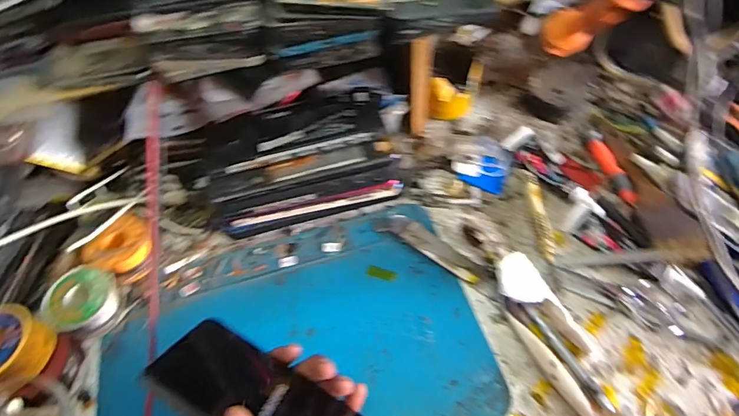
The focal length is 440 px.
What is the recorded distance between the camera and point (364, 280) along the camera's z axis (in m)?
0.383

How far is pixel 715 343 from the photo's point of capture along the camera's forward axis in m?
0.338

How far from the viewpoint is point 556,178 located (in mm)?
421

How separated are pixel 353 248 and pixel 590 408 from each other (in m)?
0.215

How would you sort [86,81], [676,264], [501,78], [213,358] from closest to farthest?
[86,81] → [676,264] → [213,358] → [501,78]

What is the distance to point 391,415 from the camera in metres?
0.317

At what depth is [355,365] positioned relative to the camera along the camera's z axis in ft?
1.112

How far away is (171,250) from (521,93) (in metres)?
0.399

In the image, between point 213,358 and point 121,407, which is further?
point 213,358

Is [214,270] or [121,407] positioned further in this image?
[214,270]

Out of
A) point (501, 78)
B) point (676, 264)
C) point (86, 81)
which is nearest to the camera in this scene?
point (86, 81)

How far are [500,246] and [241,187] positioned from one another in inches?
8.98

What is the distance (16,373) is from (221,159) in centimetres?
21.7

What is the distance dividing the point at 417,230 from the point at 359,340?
11.2 centimetres

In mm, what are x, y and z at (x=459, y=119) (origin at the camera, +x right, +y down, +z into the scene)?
(95, -94, 472)

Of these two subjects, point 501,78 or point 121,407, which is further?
point 501,78

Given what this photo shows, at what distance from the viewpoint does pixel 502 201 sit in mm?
421

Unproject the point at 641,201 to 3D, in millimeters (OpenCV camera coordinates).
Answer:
(246, -6, 402)

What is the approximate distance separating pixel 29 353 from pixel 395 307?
0.919 ft

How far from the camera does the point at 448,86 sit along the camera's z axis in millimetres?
442

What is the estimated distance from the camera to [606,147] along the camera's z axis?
435mm

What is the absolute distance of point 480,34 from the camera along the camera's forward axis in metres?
0.560

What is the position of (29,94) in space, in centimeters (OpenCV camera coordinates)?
(-24.9, -8.3, 32.5)
